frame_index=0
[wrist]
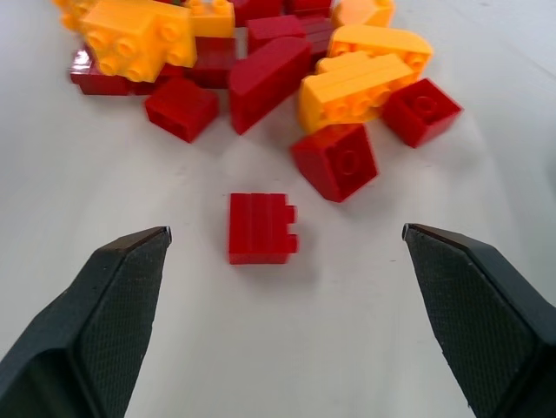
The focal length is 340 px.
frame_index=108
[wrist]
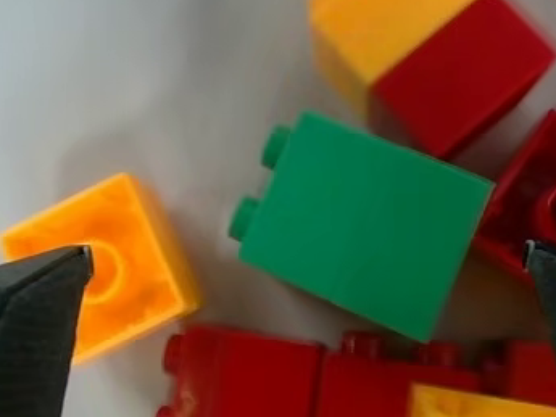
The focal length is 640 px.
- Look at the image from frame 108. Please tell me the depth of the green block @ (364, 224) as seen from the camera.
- Around 110 mm
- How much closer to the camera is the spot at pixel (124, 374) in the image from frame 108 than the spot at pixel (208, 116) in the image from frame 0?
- 52 mm
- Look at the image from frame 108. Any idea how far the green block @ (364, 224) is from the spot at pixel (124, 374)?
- Around 64 mm
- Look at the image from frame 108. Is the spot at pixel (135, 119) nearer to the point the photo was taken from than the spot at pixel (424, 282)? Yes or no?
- No
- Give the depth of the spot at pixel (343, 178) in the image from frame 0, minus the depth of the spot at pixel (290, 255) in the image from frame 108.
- 57 mm
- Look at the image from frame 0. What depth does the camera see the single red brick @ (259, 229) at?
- Around 152 mm
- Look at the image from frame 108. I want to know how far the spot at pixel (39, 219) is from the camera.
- Around 123 mm
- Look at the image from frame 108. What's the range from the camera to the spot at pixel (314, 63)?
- Around 142 mm
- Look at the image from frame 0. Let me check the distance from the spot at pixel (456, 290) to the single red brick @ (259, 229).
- Around 89 mm
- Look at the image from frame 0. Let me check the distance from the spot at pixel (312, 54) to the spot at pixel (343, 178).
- Around 85 mm
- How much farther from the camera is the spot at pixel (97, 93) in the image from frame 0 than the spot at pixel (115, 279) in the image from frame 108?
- 76 mm
